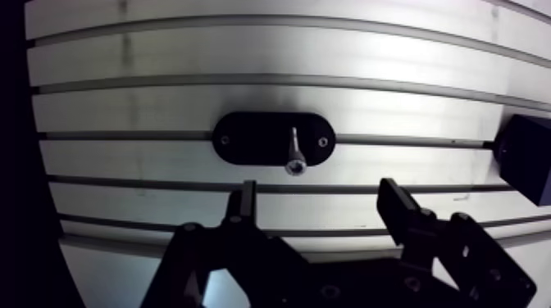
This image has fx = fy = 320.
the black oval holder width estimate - 4.5 centimeters
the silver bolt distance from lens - 22.7 centimeters
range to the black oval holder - 25.7 centimeters
